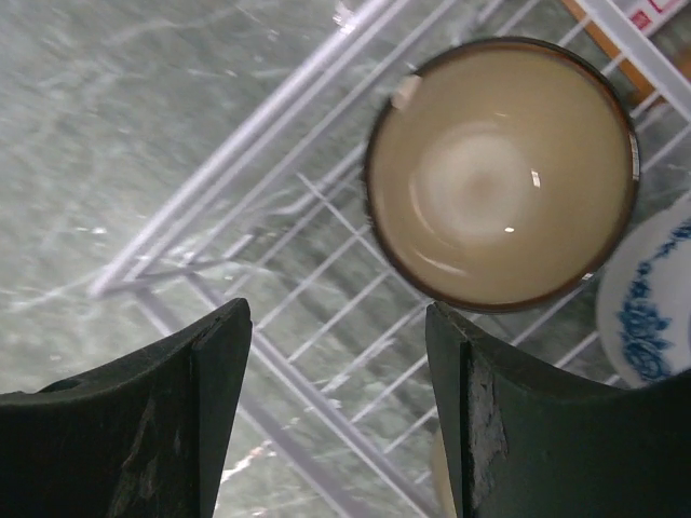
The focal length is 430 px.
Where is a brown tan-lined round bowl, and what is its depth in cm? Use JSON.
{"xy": [502, 157], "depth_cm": 19.2}
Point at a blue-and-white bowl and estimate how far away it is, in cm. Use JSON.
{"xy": [644, 297], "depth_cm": 20.7}
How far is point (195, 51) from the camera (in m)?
0.279
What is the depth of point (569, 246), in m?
0.182
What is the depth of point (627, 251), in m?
0.223
